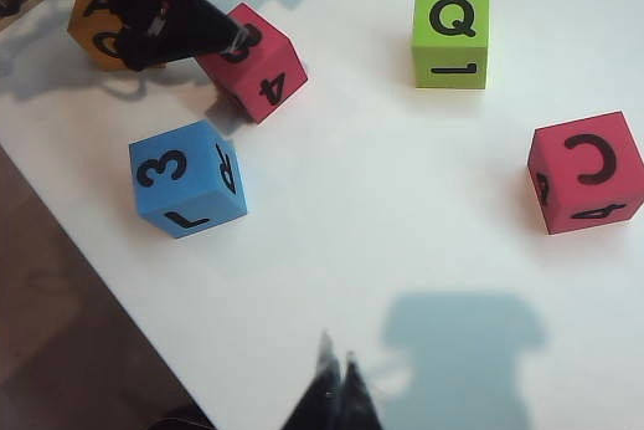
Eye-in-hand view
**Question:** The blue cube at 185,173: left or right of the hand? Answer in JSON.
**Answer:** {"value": "left"}

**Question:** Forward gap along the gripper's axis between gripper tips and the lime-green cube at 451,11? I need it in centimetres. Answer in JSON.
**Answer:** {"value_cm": 31}

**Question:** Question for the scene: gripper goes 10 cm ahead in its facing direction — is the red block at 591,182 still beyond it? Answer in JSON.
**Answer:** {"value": true}

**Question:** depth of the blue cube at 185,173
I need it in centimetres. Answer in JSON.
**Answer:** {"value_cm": 34}

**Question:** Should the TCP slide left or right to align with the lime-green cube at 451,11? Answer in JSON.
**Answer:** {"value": "right"}

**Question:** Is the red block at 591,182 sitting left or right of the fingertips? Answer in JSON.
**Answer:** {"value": "right"}

